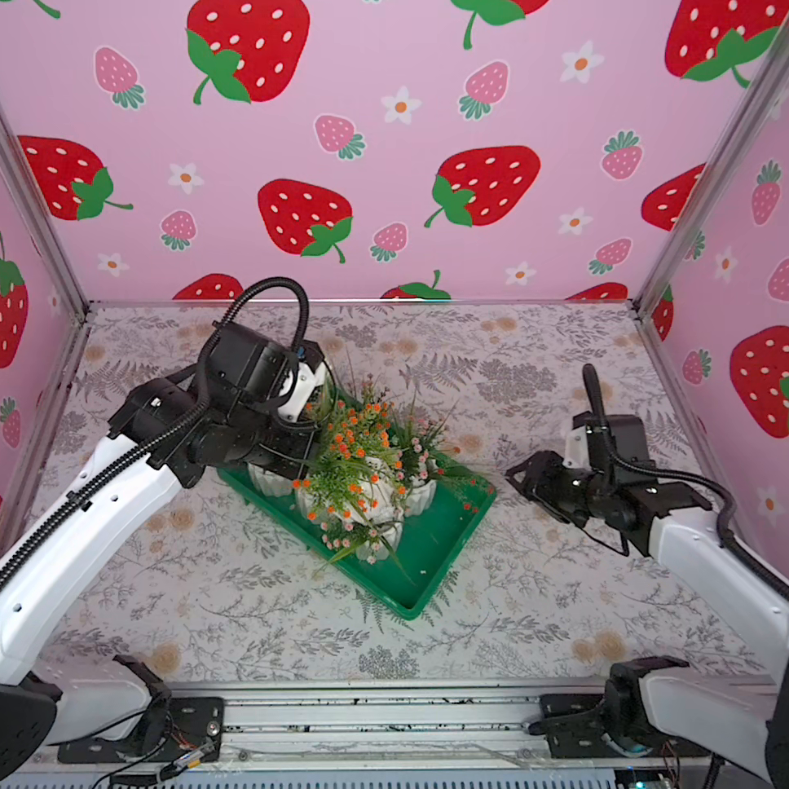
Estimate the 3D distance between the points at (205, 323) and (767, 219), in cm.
99.0
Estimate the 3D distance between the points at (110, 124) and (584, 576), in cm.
101.5
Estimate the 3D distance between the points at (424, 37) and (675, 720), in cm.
90.9
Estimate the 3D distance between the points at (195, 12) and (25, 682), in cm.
84.5
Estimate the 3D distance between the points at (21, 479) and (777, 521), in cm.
123.2
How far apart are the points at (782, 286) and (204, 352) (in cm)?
87.5
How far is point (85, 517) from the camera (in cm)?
44.0
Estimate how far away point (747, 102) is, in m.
0.930
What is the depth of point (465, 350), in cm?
116.9
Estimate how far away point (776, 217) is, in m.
0.920
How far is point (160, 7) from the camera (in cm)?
84.6
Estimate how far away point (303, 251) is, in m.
1.184
